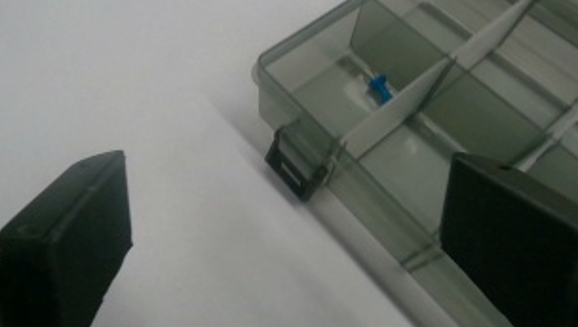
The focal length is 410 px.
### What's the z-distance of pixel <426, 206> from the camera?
about 19.0 centimeters

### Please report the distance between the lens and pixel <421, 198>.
about 19.1 centimeters

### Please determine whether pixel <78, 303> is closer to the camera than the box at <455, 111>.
yep

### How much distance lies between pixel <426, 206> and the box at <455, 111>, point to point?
about 4.4 centimeters

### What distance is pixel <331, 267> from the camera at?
about 17.5 centimeters

